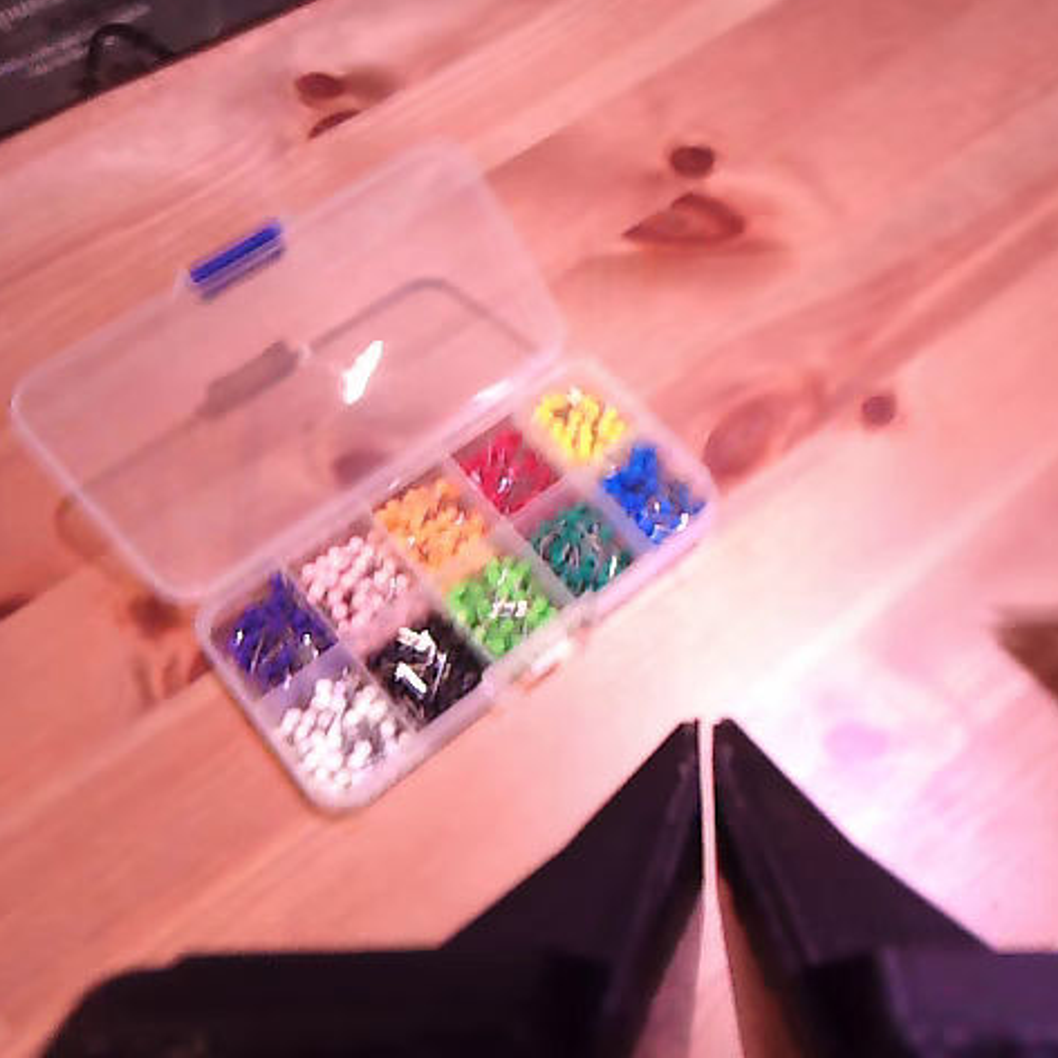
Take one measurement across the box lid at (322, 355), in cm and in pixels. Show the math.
True span ≈ 14.8 cm
Edge pixels: (88, 507), (512, 233)
Span in pixels = √((512 − 88)² + (507 − 233)²) = 505 px
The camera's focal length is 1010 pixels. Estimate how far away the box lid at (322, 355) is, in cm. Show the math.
Depth = focal length × true span / span in pixels = 1010 × 14.8 / 505 = 29.6 cm
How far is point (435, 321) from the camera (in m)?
0.311
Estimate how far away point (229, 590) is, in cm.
25.7
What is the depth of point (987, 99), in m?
0.360
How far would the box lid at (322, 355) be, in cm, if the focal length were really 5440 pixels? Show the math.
Depth = focal length × true span / span in pixels = 5440 × 14.8 / 505 = 159.4 cm
